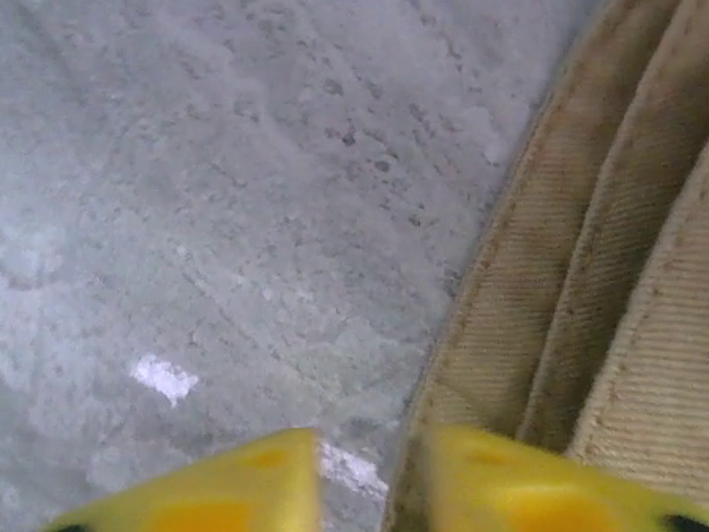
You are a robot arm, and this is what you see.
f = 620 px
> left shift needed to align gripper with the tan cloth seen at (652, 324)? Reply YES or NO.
NO
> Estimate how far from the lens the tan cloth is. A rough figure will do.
11 centimeters
